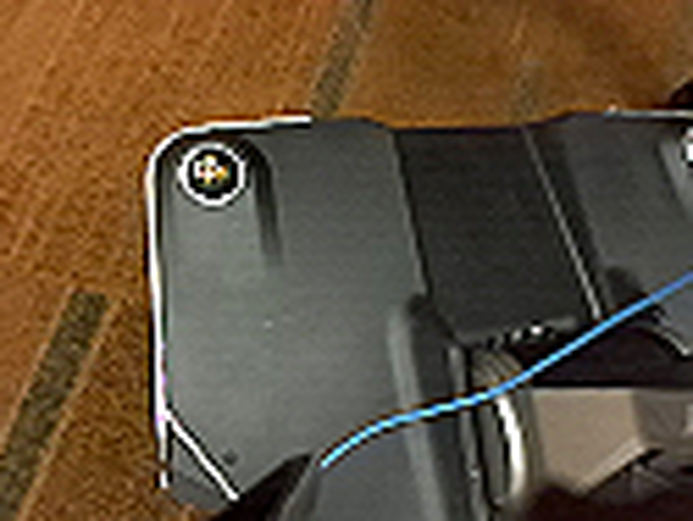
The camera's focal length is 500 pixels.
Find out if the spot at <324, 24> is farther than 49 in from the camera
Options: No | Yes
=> No
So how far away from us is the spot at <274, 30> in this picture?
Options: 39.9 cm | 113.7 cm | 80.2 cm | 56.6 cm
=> 80.2 cm
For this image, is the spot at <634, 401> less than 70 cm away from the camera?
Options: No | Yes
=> Yes
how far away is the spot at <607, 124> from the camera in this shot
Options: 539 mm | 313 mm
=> 539 mm
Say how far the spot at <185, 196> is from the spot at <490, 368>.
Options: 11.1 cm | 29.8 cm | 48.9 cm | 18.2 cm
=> 29.8 cm
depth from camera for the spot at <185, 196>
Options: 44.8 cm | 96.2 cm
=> 44.8 cm
